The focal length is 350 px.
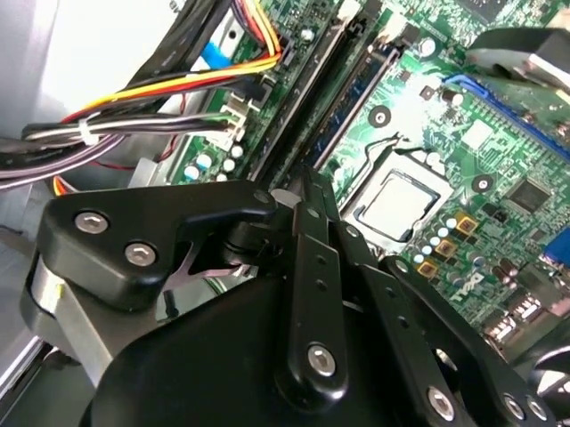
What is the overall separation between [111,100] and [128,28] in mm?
73

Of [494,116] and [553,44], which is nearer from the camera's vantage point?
[553,44]

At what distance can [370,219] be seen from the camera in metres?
0.207

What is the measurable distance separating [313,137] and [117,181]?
122 mm

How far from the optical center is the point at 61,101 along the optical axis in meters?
0.196

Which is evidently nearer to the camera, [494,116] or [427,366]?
[427,366]

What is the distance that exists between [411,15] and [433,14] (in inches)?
0.40

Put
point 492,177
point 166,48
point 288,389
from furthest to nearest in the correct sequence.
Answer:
point 492,177 → point 166,48 → point 288,389

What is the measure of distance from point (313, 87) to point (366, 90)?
2.6cm

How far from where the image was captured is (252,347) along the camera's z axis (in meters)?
0.069

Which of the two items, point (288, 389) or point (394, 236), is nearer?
point (288, 389)

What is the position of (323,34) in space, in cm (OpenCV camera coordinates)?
(1.8, -8.1, 16.2)

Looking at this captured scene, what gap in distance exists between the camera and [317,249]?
0.099m

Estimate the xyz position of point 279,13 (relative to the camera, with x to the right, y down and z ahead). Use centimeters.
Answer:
(-0.2, -9.3, 16.4)

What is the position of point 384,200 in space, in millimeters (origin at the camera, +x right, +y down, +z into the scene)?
(57, -6, 202)

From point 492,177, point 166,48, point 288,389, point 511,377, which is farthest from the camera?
point 492,177

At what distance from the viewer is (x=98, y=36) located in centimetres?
18.1

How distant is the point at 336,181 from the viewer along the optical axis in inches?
7.95

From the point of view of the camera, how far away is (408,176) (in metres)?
0.196

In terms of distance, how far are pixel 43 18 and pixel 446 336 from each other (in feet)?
0.751

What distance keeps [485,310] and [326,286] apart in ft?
0.709

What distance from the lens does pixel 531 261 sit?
0.229 meters

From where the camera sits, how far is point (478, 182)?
0.203m
